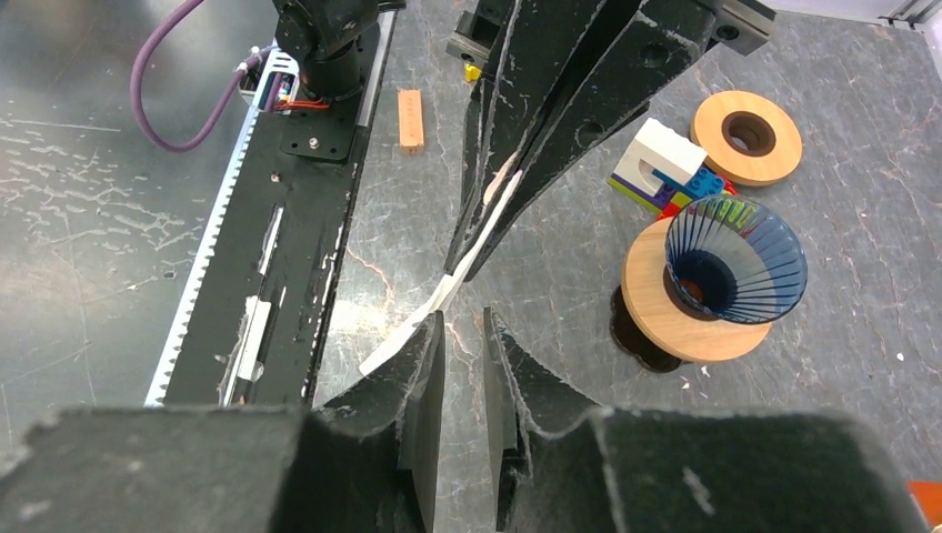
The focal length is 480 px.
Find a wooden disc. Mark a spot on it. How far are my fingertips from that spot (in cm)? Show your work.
Where the fingertips would meet: at (463, 322), depth ≈ 15.0 cm
Wooden disc: at (737, 116), depth ≈ 53.3 cm
Forward = object depth - fingertip depth = 53.3 - 15.0 = 38.3 cm
Right of the fingertips ≈ 30.2 cm
Down from the fingertips ≈ -18.7 cm
Distance = √(forward² + right² + down²) = √(38.3² + 30.2² + (-18.7)²) = 52.2 cm
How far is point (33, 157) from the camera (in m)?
0.469
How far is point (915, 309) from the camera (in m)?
0.487
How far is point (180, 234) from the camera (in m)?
0.452
